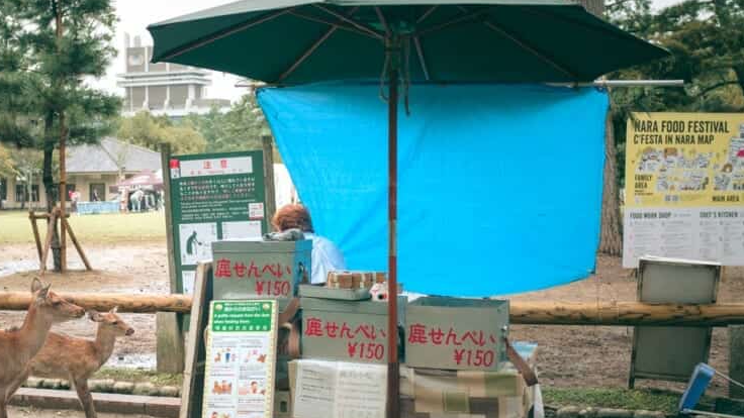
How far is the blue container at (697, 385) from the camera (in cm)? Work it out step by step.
Endpoints: (708, 364), (683, 413)
Real size ≈ 39.4 cm
Apparent size = sqrt((708 - 683)^2 + (413 - 364)^2) = 55 px
Focal length ≈ 870 px
Distance from the camera = focal length * real size / apparent size = 870 * 39.4 / 55 = 623.2 cm
